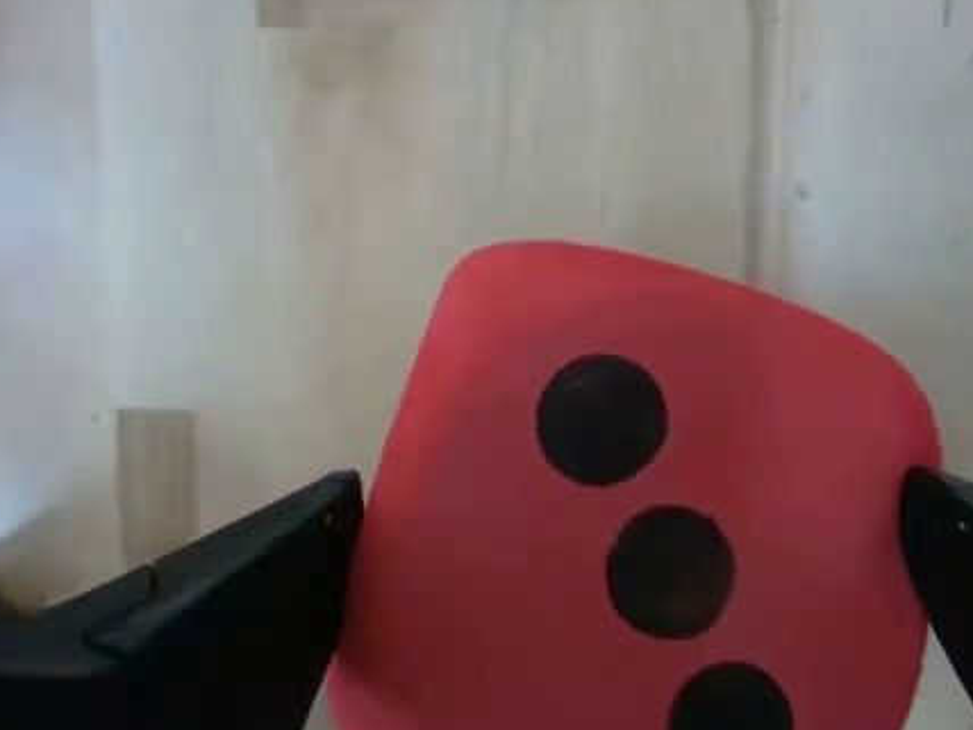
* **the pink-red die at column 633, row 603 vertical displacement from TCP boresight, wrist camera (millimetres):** down by 9
